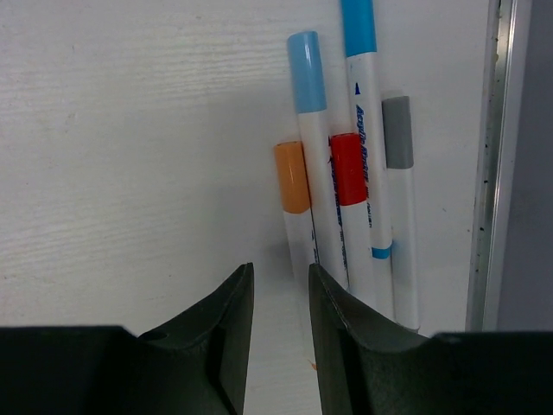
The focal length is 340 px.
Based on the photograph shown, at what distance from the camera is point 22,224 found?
14.8cm

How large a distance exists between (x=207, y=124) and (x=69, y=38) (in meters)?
0.060

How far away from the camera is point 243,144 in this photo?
149 mm

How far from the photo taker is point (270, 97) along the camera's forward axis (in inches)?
5.69

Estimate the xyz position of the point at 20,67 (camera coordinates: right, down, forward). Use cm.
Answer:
(-10.2, -5.6, 13.0)

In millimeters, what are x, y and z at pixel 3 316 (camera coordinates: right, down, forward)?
(-134, 50, 161)

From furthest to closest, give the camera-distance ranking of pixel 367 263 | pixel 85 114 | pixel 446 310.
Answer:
pixel 446 310
pixel 367 263
pixel 85 114

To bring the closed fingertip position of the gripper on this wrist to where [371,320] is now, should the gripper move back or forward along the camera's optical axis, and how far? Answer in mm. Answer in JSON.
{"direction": "back", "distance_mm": 64}

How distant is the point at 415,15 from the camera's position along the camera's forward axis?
0.462ft

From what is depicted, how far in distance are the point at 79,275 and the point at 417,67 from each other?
18.0 centimetres

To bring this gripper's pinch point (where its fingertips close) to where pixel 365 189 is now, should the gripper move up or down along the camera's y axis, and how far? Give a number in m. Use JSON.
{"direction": "up", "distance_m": 0.028}

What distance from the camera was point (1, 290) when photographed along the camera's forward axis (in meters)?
0.157

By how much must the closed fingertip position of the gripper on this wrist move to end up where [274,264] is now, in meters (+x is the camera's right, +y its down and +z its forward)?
(-0.003, 0.007, 0.019)

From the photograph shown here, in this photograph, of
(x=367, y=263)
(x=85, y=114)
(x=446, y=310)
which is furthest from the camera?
(x=446, y=310)

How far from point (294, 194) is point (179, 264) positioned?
6.5 cm

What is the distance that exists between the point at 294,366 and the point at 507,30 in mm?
200

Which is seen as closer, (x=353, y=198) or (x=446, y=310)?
(x=353, y=198)

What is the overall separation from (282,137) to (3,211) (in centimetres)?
12.6

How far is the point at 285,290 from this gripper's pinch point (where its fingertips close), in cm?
3.3

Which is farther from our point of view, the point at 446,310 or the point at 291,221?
the point at 446,310

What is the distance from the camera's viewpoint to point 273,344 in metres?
0.183

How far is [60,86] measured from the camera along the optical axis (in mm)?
134

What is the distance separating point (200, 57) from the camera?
0.448 feet

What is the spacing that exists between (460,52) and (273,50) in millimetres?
82

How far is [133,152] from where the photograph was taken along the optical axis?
0.145m

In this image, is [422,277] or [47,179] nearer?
[47,179]

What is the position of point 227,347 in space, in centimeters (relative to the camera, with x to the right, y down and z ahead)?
(-1.3, 3.1, 7.9)
